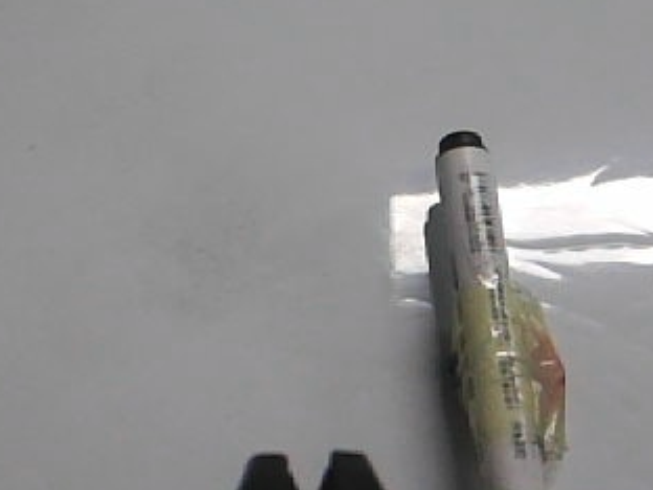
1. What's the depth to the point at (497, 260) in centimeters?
27.8 centimetres
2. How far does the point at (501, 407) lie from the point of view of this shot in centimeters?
26.0 centimetres
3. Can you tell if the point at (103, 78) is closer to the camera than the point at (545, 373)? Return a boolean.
False
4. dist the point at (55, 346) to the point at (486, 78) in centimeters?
16.1 centimetres
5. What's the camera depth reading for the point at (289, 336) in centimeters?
29.8 centimetres
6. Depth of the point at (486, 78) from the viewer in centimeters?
34.0 centimetres
